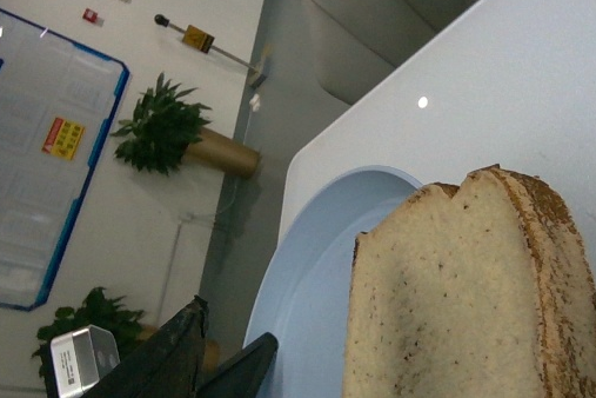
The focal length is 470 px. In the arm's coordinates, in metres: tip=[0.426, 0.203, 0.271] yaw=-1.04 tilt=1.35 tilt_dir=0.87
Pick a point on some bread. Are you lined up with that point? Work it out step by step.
Bread: pixel (468, 336)
Spot straight below the gripper: (464, 332)
Offset right in the image: about 0.001 m
Offset up in the image: about -0.002 m
Image right, in the arm's axes = (cos(yaw), sin(yaw)) = (cos(-1.04), sin(-1.04)) = (0.506, -0.862)
Image up, in the arm's axes = (-sin(yaw), cos(yaw)) = (0.862, 0.506)
Move = offset right * image right + offset up * image up = 0.001 * (0.506, -0.862) + (-0.002) * (0.862, 0.506) = (-0.001, -0.002) m
Goal = tip + move = (0.426, 0.203) + (-0.001, -0.002) = (0.425, 0.201) m
Distance to move = sqrt((-0.001)^2 + (-0.002)^2) = 0.002 m
Lined up (within 0.02 m)? 0.002 < 0.02, so yes
